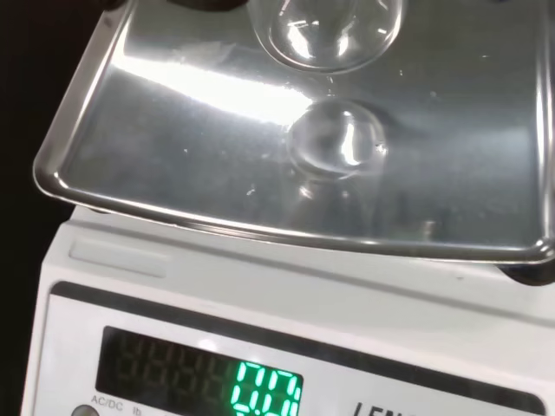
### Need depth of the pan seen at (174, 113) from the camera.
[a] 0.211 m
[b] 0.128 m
[a] 0.211 m

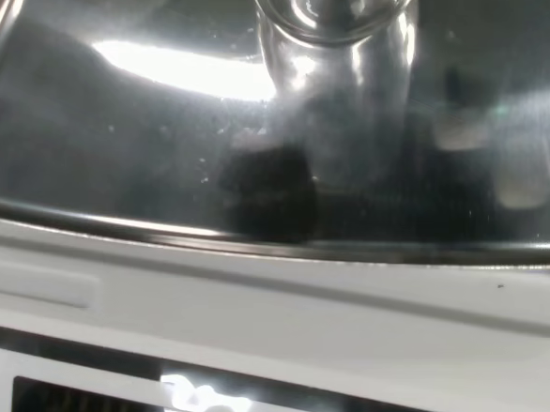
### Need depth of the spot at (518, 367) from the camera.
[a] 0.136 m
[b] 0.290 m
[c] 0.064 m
[a] 0.136 m

